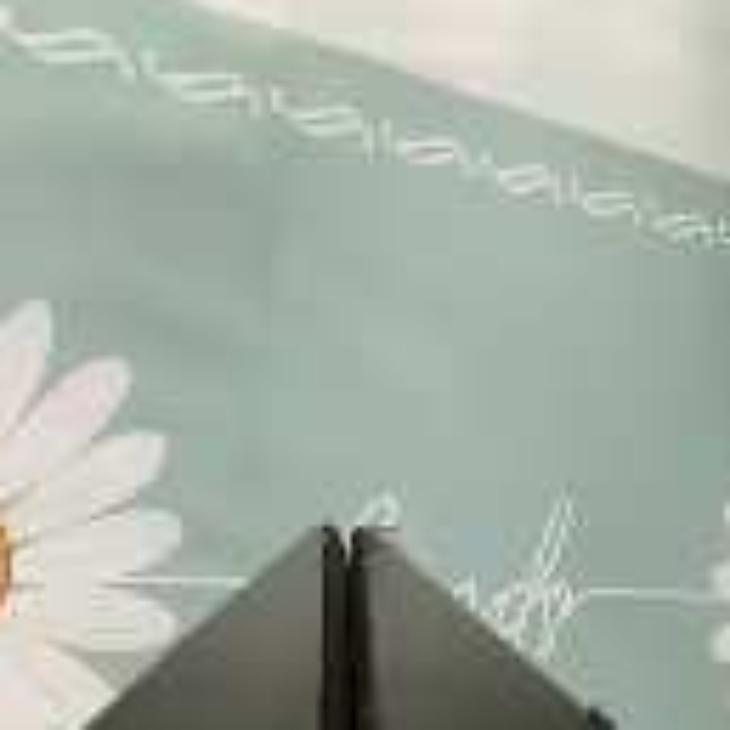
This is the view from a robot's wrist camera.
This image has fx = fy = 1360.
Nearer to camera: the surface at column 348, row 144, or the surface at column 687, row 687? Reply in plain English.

The surface at column 348, row 144 is in front.

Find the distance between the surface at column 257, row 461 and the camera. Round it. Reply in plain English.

It's roughly 32 cm from the lens.

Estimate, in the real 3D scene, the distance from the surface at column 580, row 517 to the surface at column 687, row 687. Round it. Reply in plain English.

About 7 cm, straight-line.

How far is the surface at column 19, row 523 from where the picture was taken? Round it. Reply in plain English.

28 cm, roughly.

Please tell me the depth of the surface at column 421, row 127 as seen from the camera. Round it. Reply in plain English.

I'd say 35 cm.

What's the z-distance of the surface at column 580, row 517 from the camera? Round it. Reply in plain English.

Close to 38 cm.

